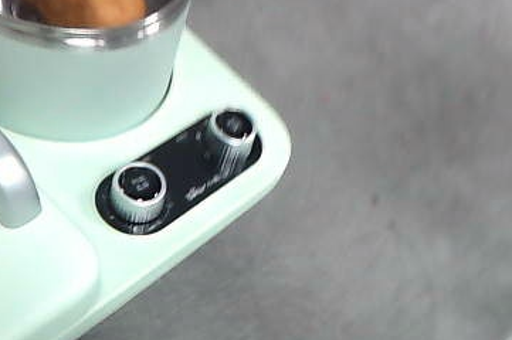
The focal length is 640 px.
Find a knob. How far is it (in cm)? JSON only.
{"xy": [141, 184], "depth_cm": 39.4}
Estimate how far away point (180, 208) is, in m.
0.416
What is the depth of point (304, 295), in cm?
47.7
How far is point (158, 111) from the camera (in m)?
0.452
